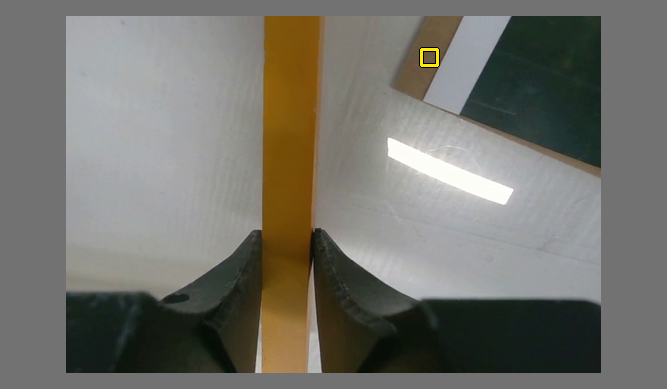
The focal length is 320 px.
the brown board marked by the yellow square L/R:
right
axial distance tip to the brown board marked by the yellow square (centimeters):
5
